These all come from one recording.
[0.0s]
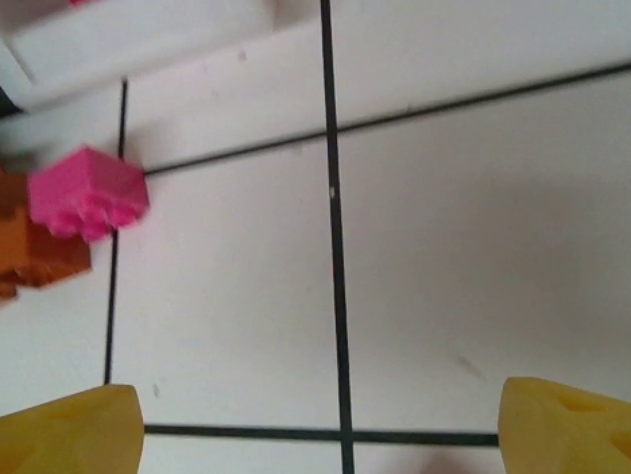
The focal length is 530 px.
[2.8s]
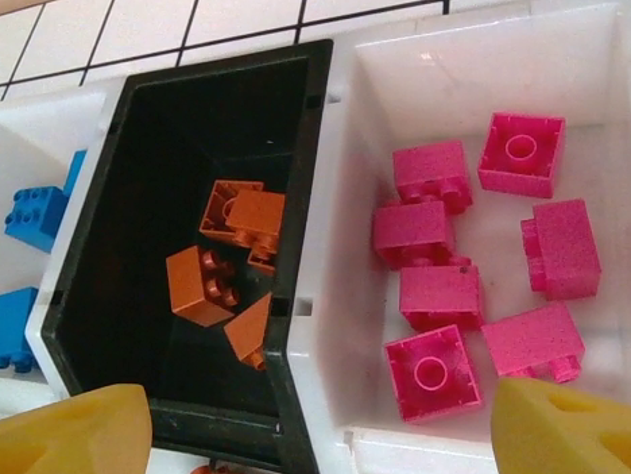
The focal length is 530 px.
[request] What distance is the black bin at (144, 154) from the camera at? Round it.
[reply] ~28 cm.
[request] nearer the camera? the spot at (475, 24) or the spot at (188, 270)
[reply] The spot at (475, 24).
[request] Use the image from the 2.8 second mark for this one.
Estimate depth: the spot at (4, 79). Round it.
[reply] ~49 cm.
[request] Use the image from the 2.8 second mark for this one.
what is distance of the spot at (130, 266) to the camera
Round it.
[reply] ~27 cm.
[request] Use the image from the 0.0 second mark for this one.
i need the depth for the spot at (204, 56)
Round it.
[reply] ~22 cm.
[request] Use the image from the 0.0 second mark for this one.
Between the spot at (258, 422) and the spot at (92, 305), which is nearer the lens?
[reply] The spot at (258, 422).
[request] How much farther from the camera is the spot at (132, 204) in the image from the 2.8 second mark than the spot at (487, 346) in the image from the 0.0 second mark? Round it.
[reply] 12 cm.
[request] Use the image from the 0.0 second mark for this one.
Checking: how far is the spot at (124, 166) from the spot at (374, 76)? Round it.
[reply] ~10 cm.
